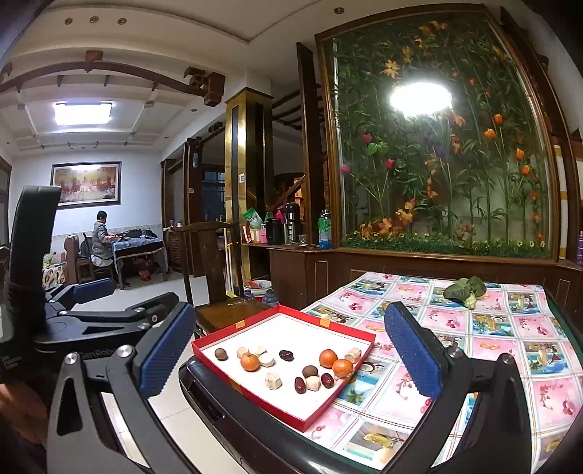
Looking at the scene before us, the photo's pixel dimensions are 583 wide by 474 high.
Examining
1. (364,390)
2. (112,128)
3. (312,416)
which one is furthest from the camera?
(112,128)

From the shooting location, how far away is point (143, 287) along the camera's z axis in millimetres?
2972

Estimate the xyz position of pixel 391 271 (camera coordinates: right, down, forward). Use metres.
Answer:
(0.717, 0.218, 1.455)

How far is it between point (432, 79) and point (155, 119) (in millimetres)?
4138

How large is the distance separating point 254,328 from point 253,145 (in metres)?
2.257

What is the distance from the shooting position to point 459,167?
44.00 inches

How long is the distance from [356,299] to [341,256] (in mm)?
1077

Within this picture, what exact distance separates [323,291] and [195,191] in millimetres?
2957

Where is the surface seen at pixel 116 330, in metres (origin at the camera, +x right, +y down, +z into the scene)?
(-0.102, 0.053, 0.095)

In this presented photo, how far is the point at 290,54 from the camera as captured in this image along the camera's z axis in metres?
1.917

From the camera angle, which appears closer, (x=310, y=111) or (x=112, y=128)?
(x=310, y=111)

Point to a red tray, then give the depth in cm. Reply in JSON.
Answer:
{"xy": [299, 328], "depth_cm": 48.6}

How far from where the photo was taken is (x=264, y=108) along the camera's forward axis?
2.382 metres

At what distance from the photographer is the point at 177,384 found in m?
1.064

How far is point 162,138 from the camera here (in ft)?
12.872

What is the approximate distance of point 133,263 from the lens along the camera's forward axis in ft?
10.736

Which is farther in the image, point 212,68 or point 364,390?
point 212,68

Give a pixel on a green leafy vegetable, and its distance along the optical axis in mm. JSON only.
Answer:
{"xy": [466, 288], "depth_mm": 489}

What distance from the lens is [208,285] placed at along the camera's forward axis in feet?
4.182
